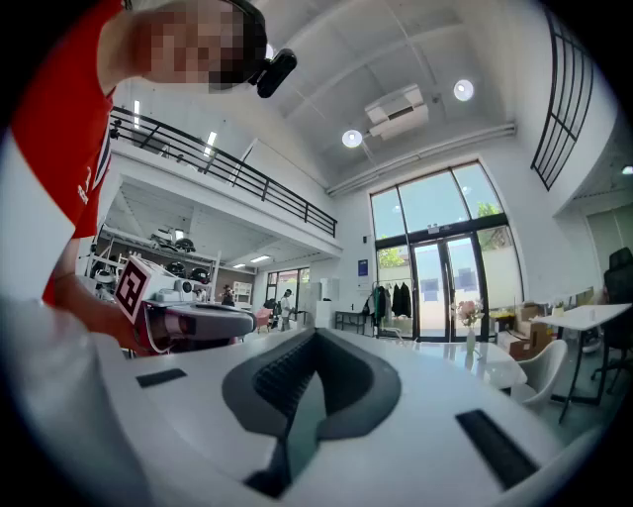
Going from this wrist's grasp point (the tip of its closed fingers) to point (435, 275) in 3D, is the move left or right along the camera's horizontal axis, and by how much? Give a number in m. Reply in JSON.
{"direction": "right", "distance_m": 2.874}

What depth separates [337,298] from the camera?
4.385 metres

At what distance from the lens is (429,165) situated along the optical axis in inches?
130.46

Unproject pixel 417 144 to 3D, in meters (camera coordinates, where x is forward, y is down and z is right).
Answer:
(3.408, -3.273, 2.998)

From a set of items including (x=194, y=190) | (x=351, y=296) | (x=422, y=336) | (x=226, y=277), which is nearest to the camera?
(x=194, y=190)

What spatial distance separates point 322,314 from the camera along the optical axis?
4.053 m

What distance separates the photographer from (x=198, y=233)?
3633 millimetres

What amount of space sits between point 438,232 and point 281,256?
525.5cm

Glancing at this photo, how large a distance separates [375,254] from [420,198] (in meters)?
2.160

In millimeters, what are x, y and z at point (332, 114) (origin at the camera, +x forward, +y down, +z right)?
(3411, -4024, 420)

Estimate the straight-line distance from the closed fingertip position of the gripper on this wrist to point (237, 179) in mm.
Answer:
3891

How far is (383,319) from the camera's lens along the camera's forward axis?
11.654 feet

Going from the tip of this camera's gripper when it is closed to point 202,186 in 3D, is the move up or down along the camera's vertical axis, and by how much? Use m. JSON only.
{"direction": "up", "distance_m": 1.241}

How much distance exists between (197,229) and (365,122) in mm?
5721

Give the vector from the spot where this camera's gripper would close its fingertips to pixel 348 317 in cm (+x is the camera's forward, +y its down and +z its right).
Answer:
(378.1, 173.6, 84.3)

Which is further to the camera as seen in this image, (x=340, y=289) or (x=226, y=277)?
(x=226, y=277)

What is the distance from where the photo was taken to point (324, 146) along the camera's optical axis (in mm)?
4454

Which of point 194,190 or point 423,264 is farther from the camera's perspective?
point 423,264

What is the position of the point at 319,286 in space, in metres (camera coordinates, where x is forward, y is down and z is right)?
(4.537, 1.053, 0.049)

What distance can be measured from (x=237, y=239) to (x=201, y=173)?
2.283m

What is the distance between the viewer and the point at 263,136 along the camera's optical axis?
3.783 meters

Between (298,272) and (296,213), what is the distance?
2.871m

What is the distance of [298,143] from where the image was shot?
429.2cm

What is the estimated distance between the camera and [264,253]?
505.0 centimetres

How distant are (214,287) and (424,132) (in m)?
6.691

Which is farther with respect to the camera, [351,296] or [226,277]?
[226,277]

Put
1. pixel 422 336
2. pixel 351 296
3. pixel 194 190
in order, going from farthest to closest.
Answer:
pixel 351 296, pixel 422 336, pixel 194 190
